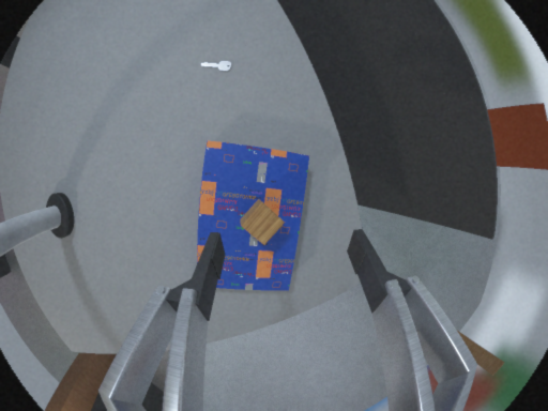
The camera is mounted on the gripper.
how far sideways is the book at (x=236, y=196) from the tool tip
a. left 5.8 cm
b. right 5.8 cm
a

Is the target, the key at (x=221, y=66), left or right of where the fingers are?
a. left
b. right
a

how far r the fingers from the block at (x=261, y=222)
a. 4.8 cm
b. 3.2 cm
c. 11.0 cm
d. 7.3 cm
c

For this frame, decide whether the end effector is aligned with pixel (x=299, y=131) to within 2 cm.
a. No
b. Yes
a

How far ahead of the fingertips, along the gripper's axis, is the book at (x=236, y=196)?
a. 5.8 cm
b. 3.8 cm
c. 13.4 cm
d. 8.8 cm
c

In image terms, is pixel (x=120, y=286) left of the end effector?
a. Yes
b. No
a

